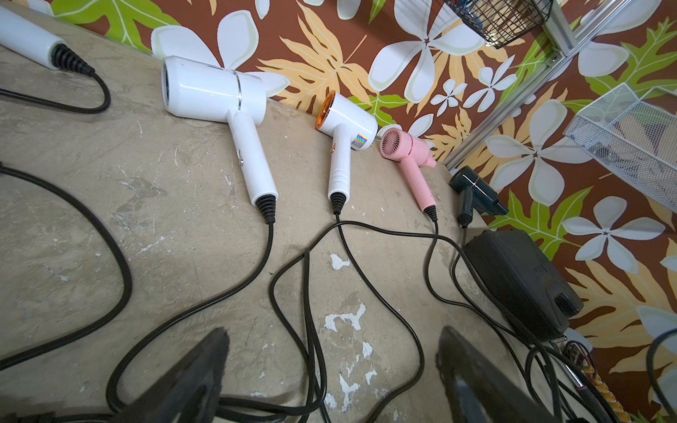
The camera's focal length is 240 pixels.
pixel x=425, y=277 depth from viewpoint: 384 millimetres.
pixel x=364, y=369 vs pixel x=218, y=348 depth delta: 157 millimetres.
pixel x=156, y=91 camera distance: 321 millimetres.
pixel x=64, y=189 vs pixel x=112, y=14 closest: Pixel x=64, y=189.
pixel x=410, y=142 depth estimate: 547 millimetres.
